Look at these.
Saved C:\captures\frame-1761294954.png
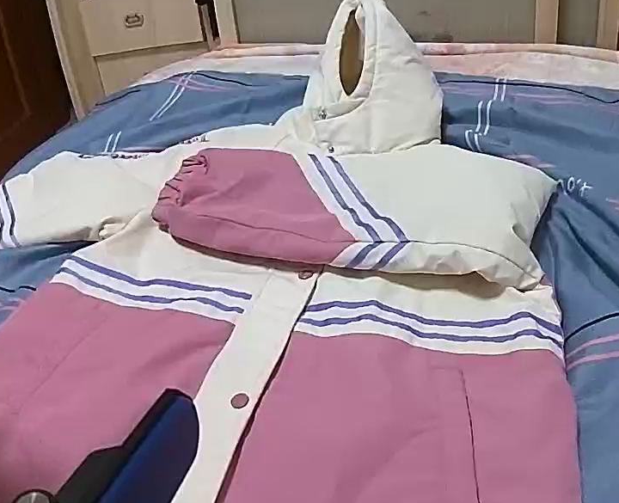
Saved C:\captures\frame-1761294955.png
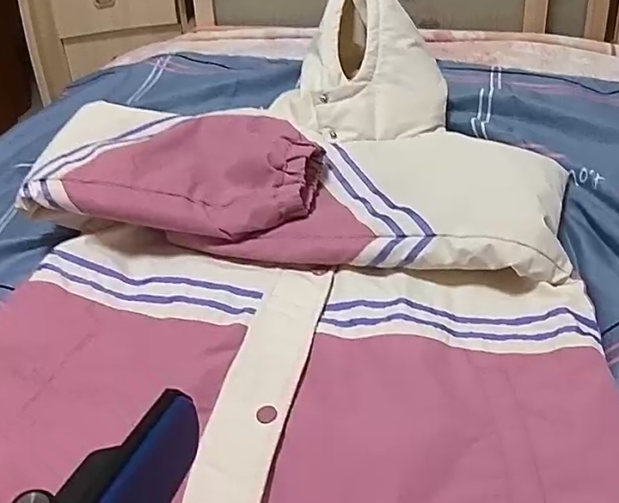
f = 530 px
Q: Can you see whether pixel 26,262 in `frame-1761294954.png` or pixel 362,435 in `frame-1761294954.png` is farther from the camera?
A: It's pixel 26,262 in `frame-1761294954.png`.
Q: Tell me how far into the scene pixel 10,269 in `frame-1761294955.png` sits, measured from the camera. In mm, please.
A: Pixel 10,269 in `frame-1761294955.png` sits about 516mm away.
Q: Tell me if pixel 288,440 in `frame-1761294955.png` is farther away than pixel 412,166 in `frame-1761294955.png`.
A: no
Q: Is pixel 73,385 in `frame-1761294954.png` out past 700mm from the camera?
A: no
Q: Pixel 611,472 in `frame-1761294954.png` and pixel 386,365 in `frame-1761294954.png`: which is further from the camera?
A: Probably pixel 386,365 in `frame-1761294954.png`.
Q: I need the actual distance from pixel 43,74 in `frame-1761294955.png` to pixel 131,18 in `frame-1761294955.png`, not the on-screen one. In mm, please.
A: Around 339mm, point to point.
